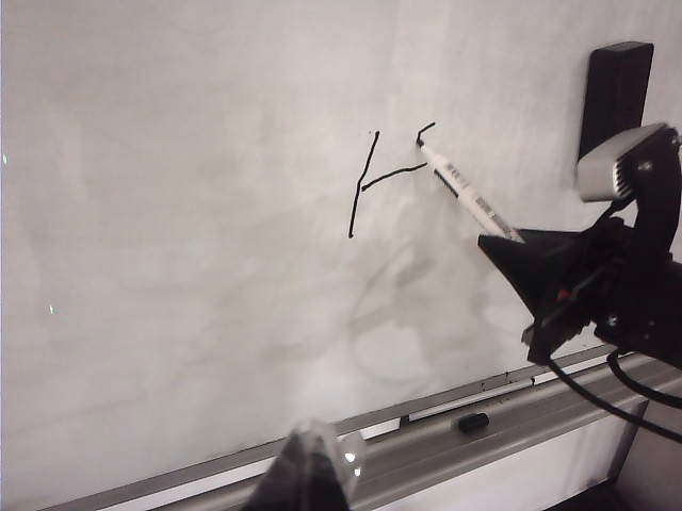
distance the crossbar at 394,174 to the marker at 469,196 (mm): 62
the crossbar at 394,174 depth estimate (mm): 389
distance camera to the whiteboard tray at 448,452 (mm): 512
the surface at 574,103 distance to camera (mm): 442
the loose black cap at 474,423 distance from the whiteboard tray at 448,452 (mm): 53
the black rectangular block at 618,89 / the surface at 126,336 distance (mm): 452
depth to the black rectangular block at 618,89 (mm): 424
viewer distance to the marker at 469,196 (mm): 370
